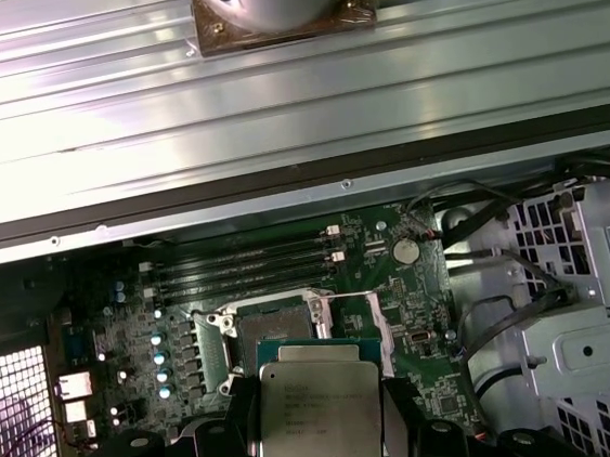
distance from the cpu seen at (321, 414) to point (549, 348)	177mm
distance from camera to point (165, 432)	329mm
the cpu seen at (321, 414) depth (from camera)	150mm
